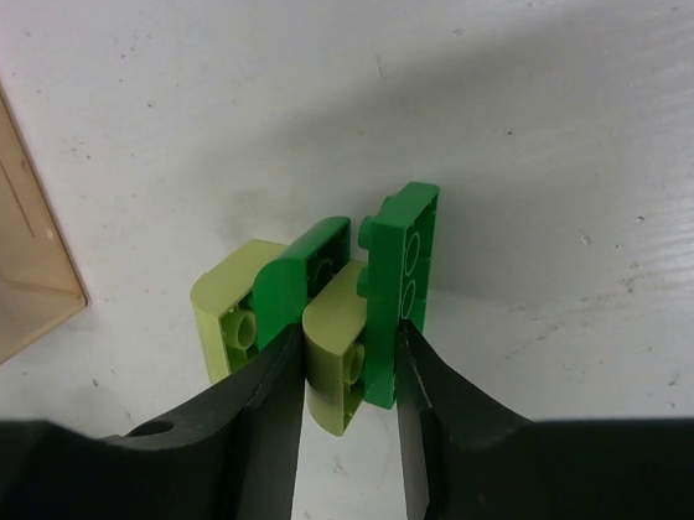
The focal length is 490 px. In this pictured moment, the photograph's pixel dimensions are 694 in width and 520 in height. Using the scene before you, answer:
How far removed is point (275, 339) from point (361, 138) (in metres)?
0.065

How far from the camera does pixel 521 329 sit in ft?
0.503

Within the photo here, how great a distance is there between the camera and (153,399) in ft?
0.871

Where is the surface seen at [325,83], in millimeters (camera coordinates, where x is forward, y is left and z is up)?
(144, 6, 51)

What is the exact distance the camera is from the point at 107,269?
22.9cm

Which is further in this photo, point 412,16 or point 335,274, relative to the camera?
point 335,274

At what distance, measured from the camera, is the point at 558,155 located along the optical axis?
12.6 centimetres

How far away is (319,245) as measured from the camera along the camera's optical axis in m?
0.138

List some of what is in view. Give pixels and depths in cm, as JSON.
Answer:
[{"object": "white table", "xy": [565, 117], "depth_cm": 12.1}, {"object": "orange-tan bin", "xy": [8, 253], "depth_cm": 25.4}, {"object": "green plate", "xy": [407, 265], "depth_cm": 12.9}]

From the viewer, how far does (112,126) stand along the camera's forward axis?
187 mm

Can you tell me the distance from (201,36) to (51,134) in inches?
3.58

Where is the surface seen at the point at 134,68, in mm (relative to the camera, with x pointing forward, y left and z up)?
(170, 72, 65)

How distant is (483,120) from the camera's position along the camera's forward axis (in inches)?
5.10

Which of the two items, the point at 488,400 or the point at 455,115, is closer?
the point at 488,400

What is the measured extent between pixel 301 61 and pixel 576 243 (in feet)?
0.310

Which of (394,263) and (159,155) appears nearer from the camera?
(394,263)

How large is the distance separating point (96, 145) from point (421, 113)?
0.133 m

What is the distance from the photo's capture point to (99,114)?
0.187 meters
